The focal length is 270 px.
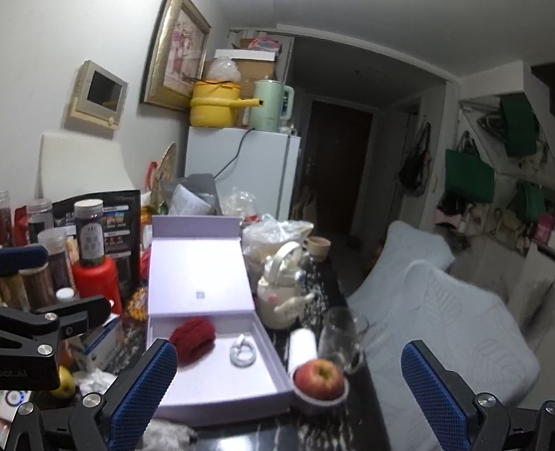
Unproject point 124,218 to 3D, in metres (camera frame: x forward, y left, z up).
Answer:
(0.544, 0.338, 0.025)

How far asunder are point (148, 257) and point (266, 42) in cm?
118.8

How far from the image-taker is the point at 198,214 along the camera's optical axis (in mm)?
754

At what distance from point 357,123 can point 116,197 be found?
3.796 meters

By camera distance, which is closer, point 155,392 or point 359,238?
point 155,392

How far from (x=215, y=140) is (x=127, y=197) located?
0.700 metres

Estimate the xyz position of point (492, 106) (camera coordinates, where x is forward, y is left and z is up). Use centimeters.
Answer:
(154.3, -167.2, 103.1)

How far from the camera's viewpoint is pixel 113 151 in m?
0.729

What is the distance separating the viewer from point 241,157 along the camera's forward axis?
1.189 meters

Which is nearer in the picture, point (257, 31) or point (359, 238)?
point (257, 31)

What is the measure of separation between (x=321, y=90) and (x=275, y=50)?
2.470 m

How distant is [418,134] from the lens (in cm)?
220.7

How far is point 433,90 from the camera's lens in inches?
74.74

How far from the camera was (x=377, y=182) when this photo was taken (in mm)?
3530

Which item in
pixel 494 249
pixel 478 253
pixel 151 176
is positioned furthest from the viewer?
pixel 478 253

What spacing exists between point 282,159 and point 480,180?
148.1cm

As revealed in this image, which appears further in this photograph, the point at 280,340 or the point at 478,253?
the point at 478,253

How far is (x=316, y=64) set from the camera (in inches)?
91.66

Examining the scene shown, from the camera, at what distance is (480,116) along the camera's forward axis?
1.626 metres

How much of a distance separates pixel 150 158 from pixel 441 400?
1149 mm

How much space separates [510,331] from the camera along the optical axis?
1.117ft

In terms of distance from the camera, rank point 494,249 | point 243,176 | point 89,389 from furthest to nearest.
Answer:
point 494,249, point 243,176, point 89,389

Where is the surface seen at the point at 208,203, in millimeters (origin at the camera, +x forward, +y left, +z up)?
(779, 201, 66)
